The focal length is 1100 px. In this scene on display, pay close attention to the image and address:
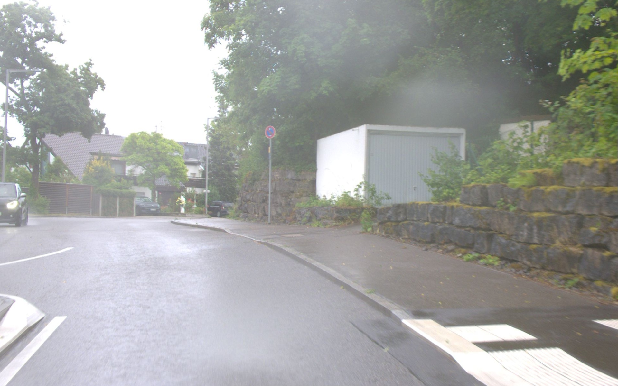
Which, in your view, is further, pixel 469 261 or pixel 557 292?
pixel 469 261

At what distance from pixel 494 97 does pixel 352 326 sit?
2816cm

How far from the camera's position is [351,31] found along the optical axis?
124 ft

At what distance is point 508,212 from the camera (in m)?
16.8

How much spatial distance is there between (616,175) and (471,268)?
2.79 meters

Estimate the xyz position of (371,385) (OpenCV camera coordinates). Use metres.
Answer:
(0.45, 1.36, 7.67)

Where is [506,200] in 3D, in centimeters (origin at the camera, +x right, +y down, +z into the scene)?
(304, 18, 1679)

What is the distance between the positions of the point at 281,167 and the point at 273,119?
7.08 feet

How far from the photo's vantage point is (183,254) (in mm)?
18875

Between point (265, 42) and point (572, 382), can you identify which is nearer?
point (572, 382)

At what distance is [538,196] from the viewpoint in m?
15.7

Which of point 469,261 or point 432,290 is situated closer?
point 432,290

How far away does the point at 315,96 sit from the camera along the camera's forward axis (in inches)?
1633

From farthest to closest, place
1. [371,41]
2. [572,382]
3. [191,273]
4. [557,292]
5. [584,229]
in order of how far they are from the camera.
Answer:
1. [371,41]
2. [191,273]
3. [584,229]
4. [557,292]
5. [572,382]

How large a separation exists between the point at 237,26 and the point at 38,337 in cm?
2817

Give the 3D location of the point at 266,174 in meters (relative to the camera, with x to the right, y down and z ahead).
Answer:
(-1.58, -0.55, 42.76)

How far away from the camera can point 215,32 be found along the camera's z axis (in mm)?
39590

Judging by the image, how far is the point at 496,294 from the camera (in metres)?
12.2

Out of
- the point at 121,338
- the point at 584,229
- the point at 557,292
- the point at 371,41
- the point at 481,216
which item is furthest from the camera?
the point at 371,41

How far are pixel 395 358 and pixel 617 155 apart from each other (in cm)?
569

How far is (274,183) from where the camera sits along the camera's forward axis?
132ft

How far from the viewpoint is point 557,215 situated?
14.5 metres

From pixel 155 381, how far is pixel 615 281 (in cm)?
637
